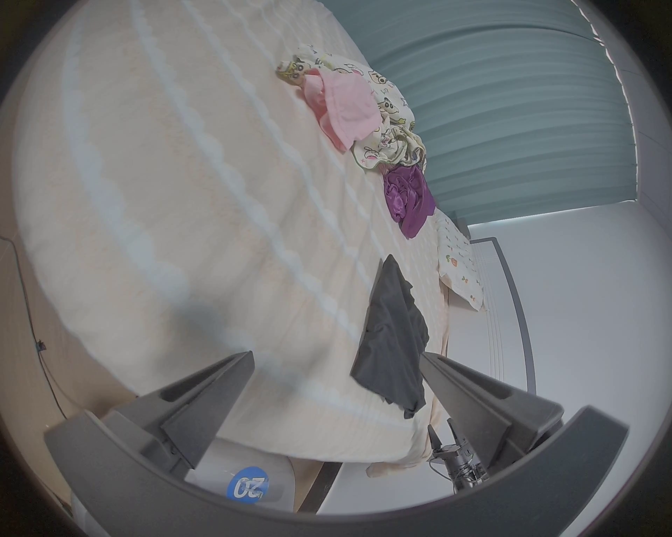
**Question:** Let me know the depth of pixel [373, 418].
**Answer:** 22.1 cm

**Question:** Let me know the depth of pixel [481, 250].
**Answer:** 113.2 cm

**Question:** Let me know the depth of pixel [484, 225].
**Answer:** 134.1 cm

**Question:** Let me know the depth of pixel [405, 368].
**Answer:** 27.1 cm

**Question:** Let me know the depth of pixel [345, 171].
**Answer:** 24.1 cm

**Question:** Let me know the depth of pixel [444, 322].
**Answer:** 88.1 cm

